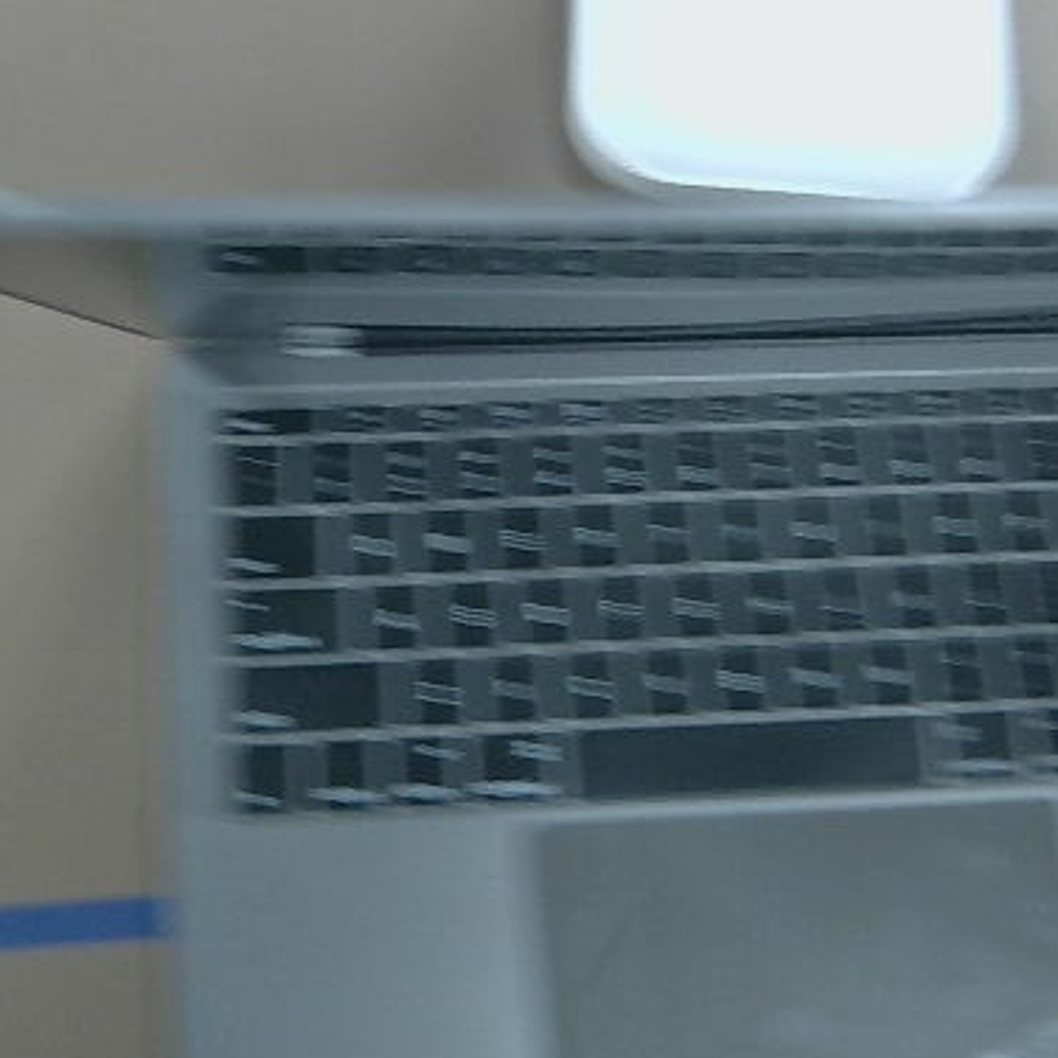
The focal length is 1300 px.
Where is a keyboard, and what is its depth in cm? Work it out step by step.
Position in the image: (498, 601)
Edges: (753, 394), (766, 789)
Apparent span = sqrt((766 - 753)**2 + (789 - 394)**2) = 395 px
Actual span ~ 9.8 cm
Depth = focal length * actual span / apparent span = 1300 * 9.8 / 395 = 32.3 cm
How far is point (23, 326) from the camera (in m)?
0.337
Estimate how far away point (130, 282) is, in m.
0.271
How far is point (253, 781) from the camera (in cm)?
31.6
